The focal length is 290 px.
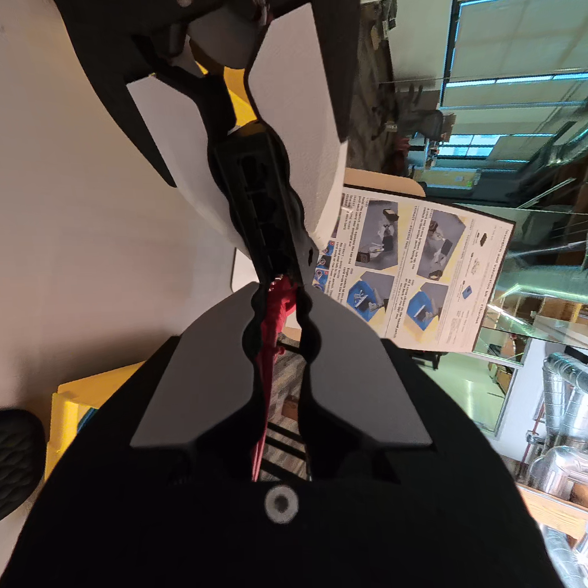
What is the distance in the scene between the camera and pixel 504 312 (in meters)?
4.868

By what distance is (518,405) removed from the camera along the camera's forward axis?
3.531 meters

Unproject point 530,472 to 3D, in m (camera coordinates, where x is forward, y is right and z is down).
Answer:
(2.810, 2.265, 1.722)

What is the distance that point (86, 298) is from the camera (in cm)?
35.4

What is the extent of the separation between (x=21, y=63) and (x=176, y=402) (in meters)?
0.370

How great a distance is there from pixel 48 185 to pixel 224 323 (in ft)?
1.072

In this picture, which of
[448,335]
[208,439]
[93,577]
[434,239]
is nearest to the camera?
[93,577]

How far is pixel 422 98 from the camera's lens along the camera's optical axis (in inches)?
164.36

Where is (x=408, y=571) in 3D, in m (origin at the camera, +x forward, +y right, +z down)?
(0.042, 0.017, 0.041)

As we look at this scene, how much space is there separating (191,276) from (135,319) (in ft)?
0.413

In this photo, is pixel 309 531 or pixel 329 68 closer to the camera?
pixel 309 531

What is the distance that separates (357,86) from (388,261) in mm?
3614

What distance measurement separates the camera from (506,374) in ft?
16.122

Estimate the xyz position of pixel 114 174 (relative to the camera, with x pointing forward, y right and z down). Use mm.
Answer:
(355, -222, -146)

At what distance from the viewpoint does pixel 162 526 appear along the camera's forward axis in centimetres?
4.6

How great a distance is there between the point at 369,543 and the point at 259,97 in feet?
0.415

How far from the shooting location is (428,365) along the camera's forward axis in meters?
4.991

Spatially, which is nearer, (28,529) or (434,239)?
(28,529)

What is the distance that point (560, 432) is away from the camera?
288.9 cm

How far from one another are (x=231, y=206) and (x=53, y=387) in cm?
36.8

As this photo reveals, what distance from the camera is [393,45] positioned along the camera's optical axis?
156.21 inches

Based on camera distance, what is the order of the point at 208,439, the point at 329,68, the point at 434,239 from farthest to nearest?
the point at 434,239
the point at 329,68
the point at 208,439

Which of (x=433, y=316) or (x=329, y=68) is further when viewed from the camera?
(x=433, y=316)
